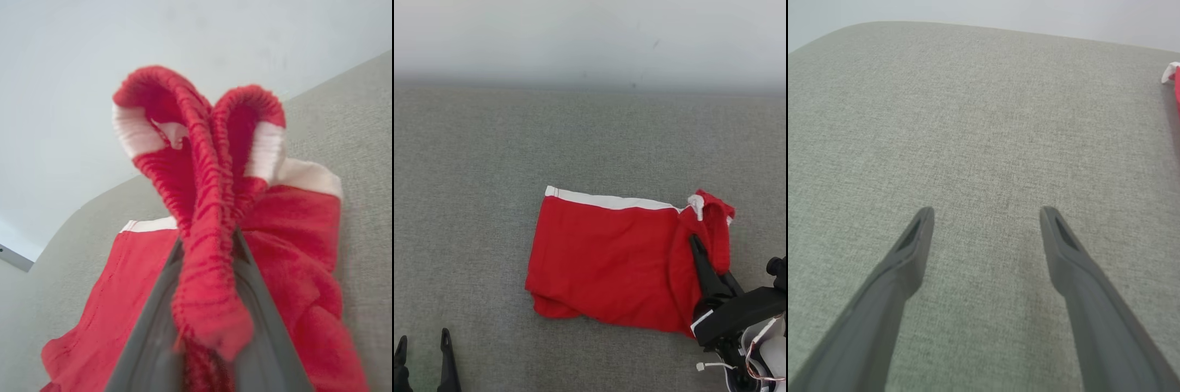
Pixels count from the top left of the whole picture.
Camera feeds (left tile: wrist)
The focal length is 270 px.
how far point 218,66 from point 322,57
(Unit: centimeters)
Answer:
That's roughly 17.6 cm.
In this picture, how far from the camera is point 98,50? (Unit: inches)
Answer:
Depth: 21.3 in.
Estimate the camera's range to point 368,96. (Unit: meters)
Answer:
Depth: 0.230 m.
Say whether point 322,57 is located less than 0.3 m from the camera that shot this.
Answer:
Nope
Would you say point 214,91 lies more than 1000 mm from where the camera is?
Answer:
Nope
